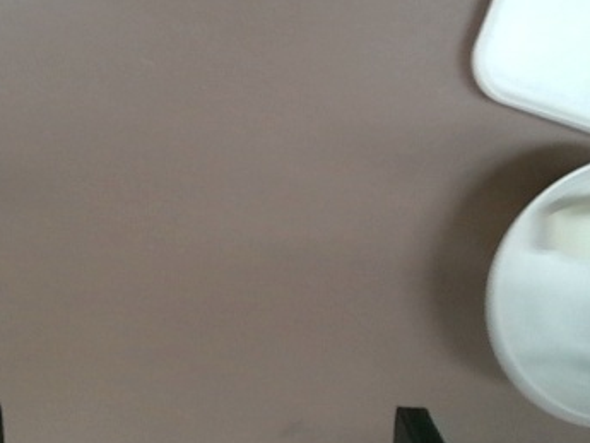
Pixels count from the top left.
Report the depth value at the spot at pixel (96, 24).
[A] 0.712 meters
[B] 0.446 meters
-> [B]
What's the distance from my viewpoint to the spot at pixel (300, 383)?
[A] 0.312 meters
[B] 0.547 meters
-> [B]
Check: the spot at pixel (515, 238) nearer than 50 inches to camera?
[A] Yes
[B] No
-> [A]
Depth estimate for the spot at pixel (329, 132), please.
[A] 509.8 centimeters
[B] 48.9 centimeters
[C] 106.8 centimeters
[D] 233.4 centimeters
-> [B]
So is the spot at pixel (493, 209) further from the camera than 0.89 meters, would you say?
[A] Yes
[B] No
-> [B]
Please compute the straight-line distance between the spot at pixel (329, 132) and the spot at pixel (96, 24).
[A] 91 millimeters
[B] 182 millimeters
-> [B]
